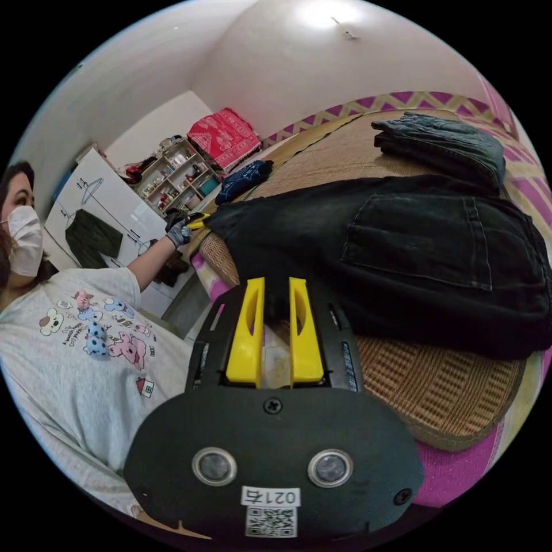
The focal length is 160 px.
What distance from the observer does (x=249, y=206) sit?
54.1 cm

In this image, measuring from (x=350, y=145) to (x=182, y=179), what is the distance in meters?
2.85

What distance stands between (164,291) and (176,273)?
37.9 centimetres

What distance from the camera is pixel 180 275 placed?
7.777 feet

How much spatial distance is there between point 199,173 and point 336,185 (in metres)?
2.94

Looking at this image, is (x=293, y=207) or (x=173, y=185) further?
(x=173, y=185)

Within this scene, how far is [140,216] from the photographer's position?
5.550 ft

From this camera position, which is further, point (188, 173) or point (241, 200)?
point (188, 173)

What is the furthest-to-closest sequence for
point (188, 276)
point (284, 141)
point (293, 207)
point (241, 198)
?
1. point (188, 276)
2. point (284, 141)
3. point (241, 198)
4. point (293, 207)

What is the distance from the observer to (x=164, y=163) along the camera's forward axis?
6.252 feet

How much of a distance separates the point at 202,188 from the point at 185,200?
35.6 cm

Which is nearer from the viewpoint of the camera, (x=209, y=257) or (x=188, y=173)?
(x=209, y=257)

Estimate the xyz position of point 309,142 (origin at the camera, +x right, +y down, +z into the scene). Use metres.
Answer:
(0.222, -0.936, 0.849)

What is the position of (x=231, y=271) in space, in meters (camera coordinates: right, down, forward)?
(-0.106, -0.021, 0.369)

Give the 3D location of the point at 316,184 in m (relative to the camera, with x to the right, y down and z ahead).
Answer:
(0.110, -0.265, 0.396)

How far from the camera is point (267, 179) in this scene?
27.29 inches

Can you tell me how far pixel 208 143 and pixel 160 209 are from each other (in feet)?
4.36

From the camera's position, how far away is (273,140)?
203.8cm

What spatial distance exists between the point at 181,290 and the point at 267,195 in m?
2.52

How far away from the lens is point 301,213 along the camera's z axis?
327 millimetres

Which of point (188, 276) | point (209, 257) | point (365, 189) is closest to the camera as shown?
point (365, 189)

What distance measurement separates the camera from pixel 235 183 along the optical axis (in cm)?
74.6

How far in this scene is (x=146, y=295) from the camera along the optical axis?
2.14 m
